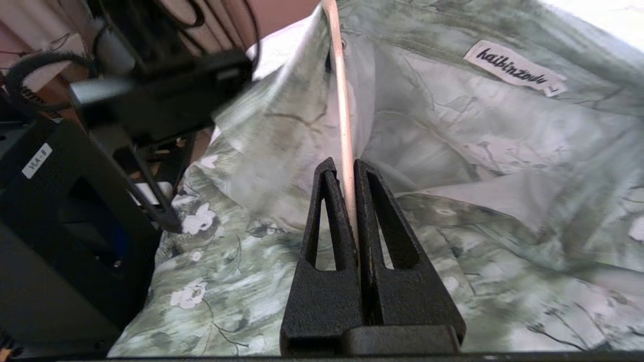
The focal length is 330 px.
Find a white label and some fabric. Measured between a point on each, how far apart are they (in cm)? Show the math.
White label: pixel (36, 161), depth ≈ 29.0 cm
Fabric: pixel (513, 250), depth ≈ 24.2 cm
Difference in the image plane ≈ 40.8 cm
Depth difference = 29.0 - 24.2 = 4.8 cm
Distance = sqrt(difference in the image plane^2 + depth difference^2) = sqrt(40.8^2 + 4.8^2) = 41.1 cm
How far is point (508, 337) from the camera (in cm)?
20.4
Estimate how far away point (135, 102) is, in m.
0.193
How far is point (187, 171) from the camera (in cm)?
48.5
